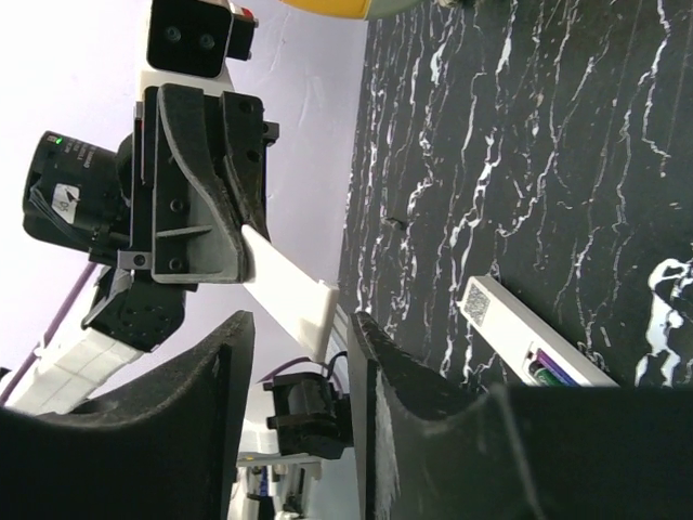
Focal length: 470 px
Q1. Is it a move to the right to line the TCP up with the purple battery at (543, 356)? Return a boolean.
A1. true

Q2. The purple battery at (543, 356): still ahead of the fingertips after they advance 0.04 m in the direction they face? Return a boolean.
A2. true

